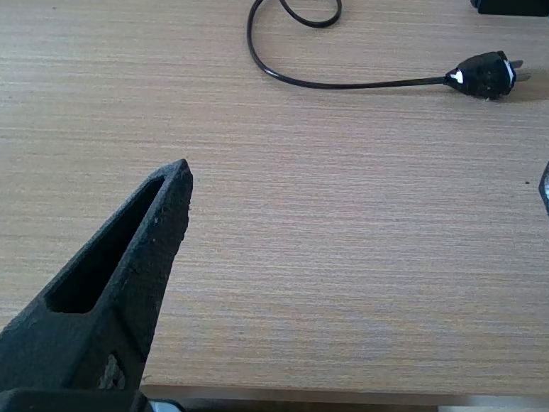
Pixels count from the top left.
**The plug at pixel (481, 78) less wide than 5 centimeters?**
yep

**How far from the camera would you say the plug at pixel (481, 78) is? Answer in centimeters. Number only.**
34.4

